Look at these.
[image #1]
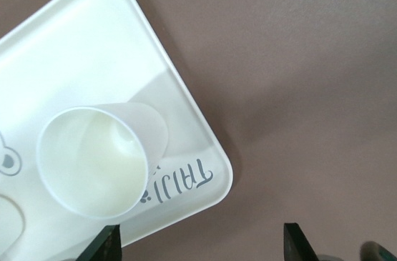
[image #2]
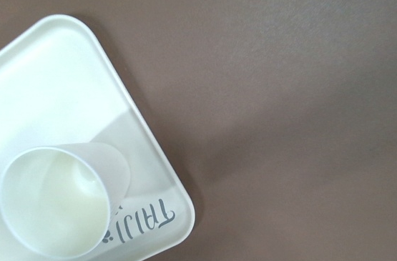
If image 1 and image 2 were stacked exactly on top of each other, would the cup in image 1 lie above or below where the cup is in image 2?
above

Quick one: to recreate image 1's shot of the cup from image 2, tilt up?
no

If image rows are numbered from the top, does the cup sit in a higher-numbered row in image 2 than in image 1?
yes

